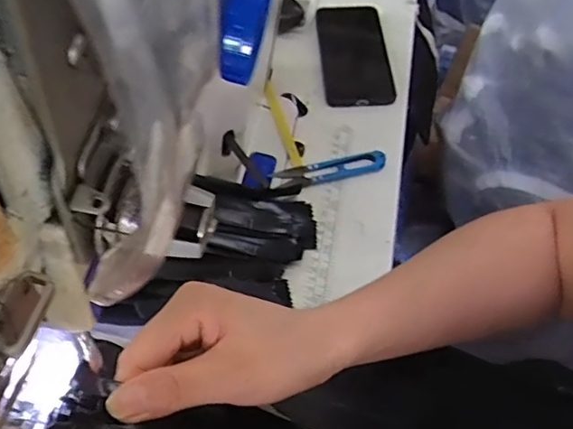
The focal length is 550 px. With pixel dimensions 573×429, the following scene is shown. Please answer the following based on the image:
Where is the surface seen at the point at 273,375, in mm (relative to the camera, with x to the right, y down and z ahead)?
(-6, 78, 270)

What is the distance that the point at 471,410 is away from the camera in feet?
1.589

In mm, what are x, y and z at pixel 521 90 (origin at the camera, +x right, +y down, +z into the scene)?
(259, -137, 618)

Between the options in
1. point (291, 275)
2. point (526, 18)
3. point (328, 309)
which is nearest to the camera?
point (328, 309)

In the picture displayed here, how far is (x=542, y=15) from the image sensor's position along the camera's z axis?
604 mm

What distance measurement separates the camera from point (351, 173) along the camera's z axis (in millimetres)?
548

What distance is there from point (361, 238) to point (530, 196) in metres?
0.226

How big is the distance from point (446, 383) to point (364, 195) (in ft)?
0.611

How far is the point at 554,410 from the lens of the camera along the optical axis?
0.479 m

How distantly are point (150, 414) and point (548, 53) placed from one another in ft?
1.751

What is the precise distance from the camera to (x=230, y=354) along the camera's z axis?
0.872ft

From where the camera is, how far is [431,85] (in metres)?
0.721

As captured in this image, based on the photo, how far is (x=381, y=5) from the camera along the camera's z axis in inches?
28.07

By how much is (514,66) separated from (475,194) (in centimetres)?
15.2

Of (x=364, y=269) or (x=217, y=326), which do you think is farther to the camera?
(x=364, y=269)

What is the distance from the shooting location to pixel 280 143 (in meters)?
0.574

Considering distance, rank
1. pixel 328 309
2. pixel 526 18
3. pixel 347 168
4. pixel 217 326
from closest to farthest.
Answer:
pixel 217 326 → pixel 328 309 → pixel 347 168 → pixel 526 18

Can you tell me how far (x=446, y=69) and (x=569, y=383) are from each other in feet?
1.838

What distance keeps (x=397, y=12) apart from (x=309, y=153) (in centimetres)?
27.1

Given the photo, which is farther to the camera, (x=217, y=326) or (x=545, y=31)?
(x=545, y=31)

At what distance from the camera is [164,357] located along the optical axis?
26.4 cm

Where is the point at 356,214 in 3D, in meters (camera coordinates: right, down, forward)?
(0.066, 0.000, 0.525)

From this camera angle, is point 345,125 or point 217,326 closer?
point 217,326
